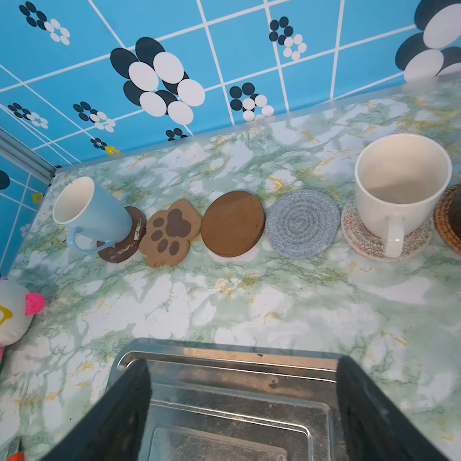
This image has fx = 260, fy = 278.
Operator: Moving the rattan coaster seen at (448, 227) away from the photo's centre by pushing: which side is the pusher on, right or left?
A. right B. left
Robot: B
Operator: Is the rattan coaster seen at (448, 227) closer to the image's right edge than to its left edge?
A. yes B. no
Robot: A
